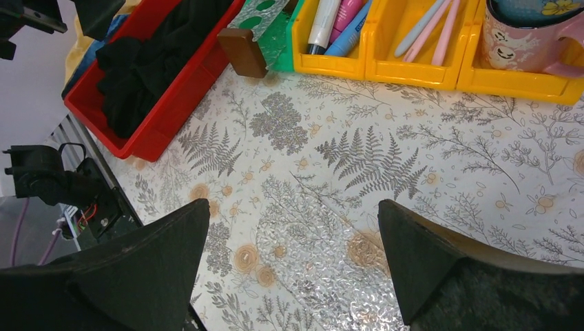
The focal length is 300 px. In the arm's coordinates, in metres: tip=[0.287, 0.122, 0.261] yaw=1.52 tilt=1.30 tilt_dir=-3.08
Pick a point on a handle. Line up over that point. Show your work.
Handle: pixel (568, 32)
Going straight down, the gripper lands at: (374, 259)
Gap right in the picture ~ 0.211 m
Gap up in the picture ~ 0.178 m
Picture right, in the arm's axes = (cos(yaw), sin(yaw)) = (cos(1.52), sin(1.52)) = (0.051, 0.999)
Picture up, in the arm's axes = (-sin(yaw), cos(yaw)) = (-0.999, 0.051)
Move = gap right * picture right + gap up * picture up = 0.211 * (0.051, 0.999) + 0.178 * (-0.999, 0.051) = (-0.167, 0.220) m
New position = tip + move = (0.287, 0.122) + (-0.167, 0.220) = (0.120, 0.342) m
Length of the move = sqrt((-0.167)**2 + 0.220**2) = 0.276 m
Lined up to begin with (within 0.02 m)? 0.276 >= 0.02, so no
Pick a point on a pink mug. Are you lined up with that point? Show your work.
Pink mug: pixel (522, 48)
Going straight down, the gripper lands at: (374, 259)
Gap right in the picture ~ 0.186 m
Gap up in the picture ~ 0.192 m
Picture right, in the arm's axes = (cos(yaw), sin(yaw)) = (cos(1.52), sin(1.52)) = (0.051, 0.999)
Picture up, in the arm's axes = (-sin(yaw), cos(yaw)) = (-0.999, 0.051)
Move = gap right * picture right + gap up * picture up = 0.186 * (0.051, 0.999) + 0.192 * (-0.999, 0.051) = (-0.182, 0.196) m
New position = tip + move = (0.287, 0.122) + (-0.182, 0.196) = (0.105, 0.318) m
Length of the move = sqrt((-0.182)**2 + 0.196**2) = 0.267 m
Lined up (within 0.02 m)? 0.267 >= 0.02, so no
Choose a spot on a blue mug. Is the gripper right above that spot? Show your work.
Blue mug: pixel (532, 15)
Going straight down, the gripper lands at: (374, 259)
Gap right in the picture ~ 0.183 m
Gap up in the picture ~ 0.191 m
Picture right, in the arm's axes = (cos(yaw), sin(yaw)) = (cos(1.52), sin(1.52)) = (0.051, 0.999)
Picture up, in the arm's axes = (-sin(yaw), cos(yaw)) = (-0.999, 0.051)
Move = gap right * picture right + gap up * picture up = 0.183 * (0.051, 0.999) + 0.191 * (-0.999, 0.051) = (-0.181, 0.193) m
New position = tip + move = (0.287, 0.122) + (-0.181, 0.193) = (0.106, 0.315) m
Length of the move = sqrt((-0.181)**2 + 0.193**2) = 0.265 m
Lined up (within 0.02 m)? 0.265 >= 0.02, so no
